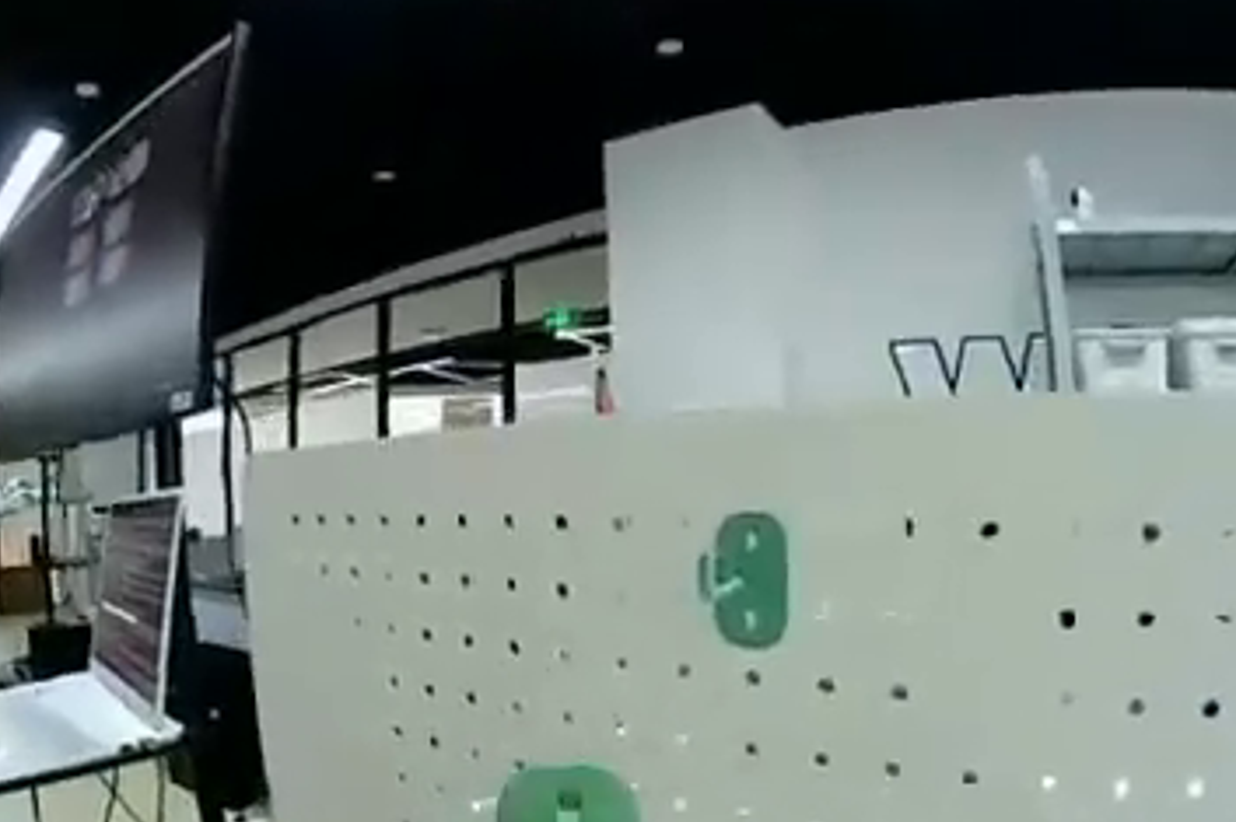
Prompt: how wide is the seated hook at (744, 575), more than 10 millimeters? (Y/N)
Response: Y.

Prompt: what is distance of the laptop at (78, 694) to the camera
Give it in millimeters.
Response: 766 millimeters.

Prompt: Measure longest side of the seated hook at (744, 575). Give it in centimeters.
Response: 4.6 centimeters.

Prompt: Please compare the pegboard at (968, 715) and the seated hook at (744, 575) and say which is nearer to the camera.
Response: The pegboard.

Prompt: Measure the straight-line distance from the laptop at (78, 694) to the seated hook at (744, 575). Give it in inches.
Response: 34.0 inches.

